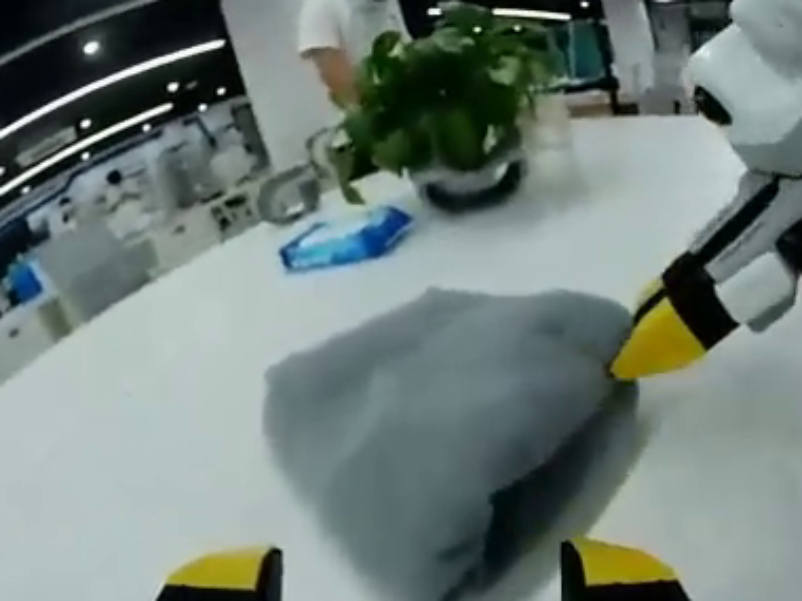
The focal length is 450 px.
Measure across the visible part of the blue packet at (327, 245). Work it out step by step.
Actual size ~ 19.1 cm
Edge pixels: (281, 260), (412, 220)
Apparent size = sqrt((412 - 281)**2 + (260 - 220)**2) = 137 px
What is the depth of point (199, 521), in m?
0.235
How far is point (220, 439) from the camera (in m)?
0.304
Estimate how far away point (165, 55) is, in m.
3.389
